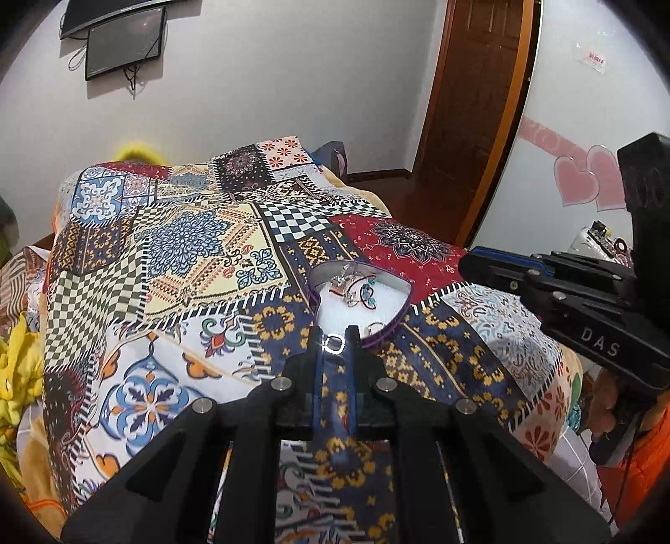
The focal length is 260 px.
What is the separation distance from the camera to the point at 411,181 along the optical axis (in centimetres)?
214.5

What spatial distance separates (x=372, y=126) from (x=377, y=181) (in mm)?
503

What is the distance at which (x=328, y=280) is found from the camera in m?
0.254

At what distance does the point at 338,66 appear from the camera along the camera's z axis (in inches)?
47.35

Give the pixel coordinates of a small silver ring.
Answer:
(334,342)

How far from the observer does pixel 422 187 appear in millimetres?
2051

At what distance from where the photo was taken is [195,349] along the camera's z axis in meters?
0.201

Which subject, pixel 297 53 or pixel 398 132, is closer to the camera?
pixel 297 53

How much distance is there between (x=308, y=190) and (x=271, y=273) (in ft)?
1.271

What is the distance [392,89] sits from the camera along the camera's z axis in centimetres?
150.5

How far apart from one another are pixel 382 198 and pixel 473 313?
1.693 meters

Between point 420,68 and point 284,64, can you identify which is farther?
point 420,68

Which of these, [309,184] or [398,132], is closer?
[309,184]

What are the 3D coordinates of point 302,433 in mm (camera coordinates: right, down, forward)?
(-10, 49, 66)

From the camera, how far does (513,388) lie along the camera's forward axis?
177mm

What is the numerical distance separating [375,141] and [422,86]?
2.136 feet

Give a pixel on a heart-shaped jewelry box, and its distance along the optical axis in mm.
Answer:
(398,320), 212 mm

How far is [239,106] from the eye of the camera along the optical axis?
1.088 metres

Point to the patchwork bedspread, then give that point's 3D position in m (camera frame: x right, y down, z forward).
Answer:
(189, 251), at (-0.184, -0.023, 0.286)

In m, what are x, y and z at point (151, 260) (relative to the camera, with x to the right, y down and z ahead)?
(-0.238, -0.012, 0.271)
